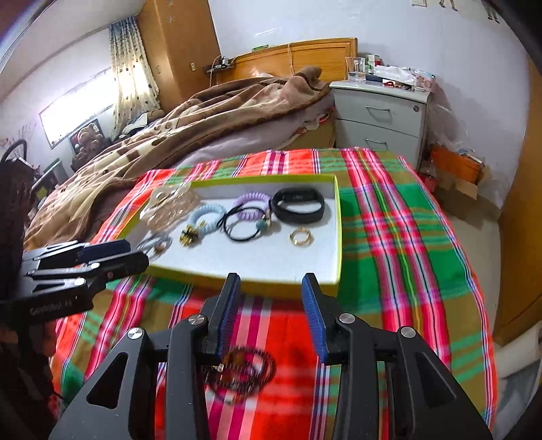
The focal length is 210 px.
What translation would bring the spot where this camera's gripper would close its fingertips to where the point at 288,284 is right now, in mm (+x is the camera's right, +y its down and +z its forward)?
(13, 6, 21)

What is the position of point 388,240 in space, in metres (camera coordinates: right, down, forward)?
(0.124, 0.013, 0.193)

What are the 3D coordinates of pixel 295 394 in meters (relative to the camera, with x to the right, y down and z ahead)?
(0.019, 0.121, 0.115)

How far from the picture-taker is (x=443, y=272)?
5.90 inches

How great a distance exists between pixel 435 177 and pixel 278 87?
89.8cm

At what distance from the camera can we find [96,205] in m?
0.43

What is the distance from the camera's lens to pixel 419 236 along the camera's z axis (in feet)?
0.61

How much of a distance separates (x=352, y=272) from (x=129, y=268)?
19.0 centimetres

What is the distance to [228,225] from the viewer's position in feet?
0.83

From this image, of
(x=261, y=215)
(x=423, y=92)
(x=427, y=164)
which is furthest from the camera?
(x=427, y=164)

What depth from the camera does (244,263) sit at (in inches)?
8.17

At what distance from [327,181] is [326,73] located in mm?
1148

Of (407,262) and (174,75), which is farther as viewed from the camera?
(174,75)

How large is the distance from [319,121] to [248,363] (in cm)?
89.0

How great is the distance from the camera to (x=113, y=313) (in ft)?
0.60

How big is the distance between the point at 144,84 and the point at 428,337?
9.458ft

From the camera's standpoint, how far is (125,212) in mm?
333

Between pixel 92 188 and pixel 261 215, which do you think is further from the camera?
pixel 92 188

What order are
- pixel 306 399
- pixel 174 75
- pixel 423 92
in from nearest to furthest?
pixel 306 399, pixel 423 92, pixel 174 75

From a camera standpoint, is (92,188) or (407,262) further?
(92,188)

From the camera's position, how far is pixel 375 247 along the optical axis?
191 mm

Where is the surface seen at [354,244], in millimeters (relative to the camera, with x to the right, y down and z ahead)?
(87, 18, 202)

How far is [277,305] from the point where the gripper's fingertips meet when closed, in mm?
51

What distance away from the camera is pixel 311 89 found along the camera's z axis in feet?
2.41

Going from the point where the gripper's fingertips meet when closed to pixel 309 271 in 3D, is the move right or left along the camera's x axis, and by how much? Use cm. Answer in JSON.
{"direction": "right", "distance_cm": 3.6}

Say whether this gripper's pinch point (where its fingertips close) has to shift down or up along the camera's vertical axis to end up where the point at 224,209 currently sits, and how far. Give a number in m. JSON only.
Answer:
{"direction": "up", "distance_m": 0.060}

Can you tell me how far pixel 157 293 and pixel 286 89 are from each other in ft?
2.86
